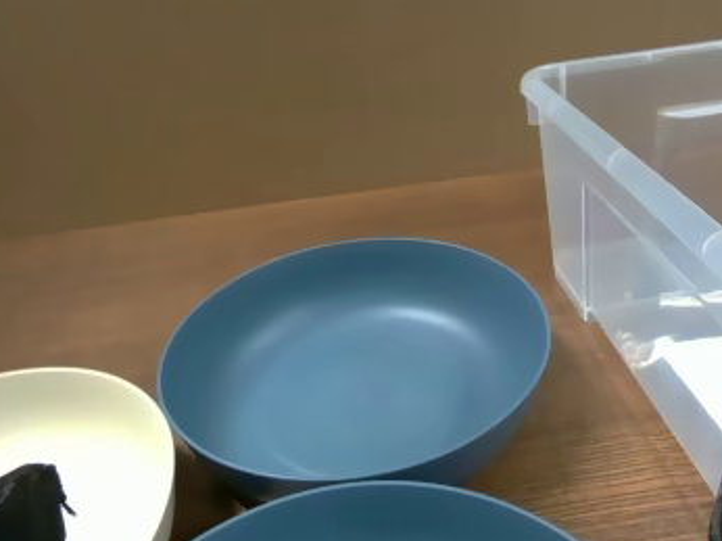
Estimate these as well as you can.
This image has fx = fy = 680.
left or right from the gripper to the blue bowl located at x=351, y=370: Left.
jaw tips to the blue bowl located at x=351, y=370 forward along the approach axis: 258 millimeters.
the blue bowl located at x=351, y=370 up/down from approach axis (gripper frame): Down by 161 millimeters.
